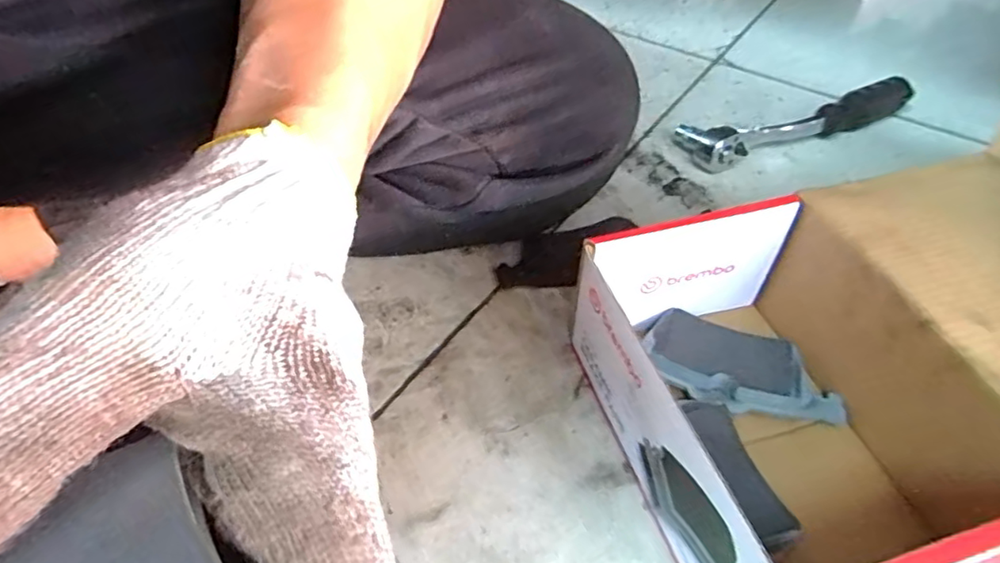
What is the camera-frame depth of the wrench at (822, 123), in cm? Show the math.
Opposite edges: (680, 149), (913, 96)
True size parallel to the image plane ≈ 19.1 cm
Apparent size = √((913 - 680)² + (149 - 96)²) = 239 px
Focal length ≈ 600 px
Distance from the camera = focal length × true size / apparent size = 600 × 19.1 / 239 = 47.9 cm
